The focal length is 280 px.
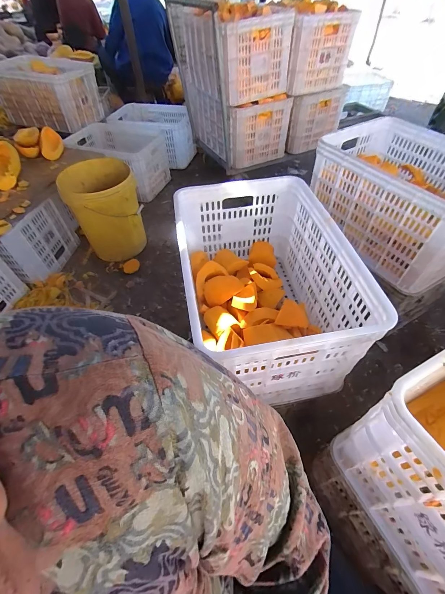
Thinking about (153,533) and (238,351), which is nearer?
(153,533)

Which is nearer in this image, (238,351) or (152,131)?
(238,351)

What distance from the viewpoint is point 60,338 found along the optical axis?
0.487ft

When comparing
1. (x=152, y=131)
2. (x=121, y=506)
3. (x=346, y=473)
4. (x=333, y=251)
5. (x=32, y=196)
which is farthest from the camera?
(x=152, y=131)

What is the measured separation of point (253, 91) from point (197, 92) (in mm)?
357

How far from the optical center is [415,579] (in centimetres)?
45.1

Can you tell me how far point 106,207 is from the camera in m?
1.21

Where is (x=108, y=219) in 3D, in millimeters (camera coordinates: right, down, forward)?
(-476, -321, 1172)

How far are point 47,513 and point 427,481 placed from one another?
1.483 feet

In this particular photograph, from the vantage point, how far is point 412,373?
0.38 meters

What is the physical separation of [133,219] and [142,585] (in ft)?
4.24

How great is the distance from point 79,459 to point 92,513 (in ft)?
0.09

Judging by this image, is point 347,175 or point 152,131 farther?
point 152,131

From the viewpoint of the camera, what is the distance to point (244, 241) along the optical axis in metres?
0.93

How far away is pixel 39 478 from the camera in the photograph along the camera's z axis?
0.12 meters

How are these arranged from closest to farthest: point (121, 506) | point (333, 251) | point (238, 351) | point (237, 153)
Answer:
point (121, 506), point (238, 351), point (333, 251), point (237, 153)

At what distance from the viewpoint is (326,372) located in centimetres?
60.1

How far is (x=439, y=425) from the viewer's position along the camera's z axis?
1.829 feet

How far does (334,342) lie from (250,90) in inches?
52.29

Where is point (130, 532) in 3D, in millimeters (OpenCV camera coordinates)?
(-43, 112, 128)

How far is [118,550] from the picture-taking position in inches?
5.03

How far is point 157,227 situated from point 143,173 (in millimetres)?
324

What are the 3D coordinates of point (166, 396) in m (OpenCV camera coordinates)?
(-0.028, 0.051, 0.141)
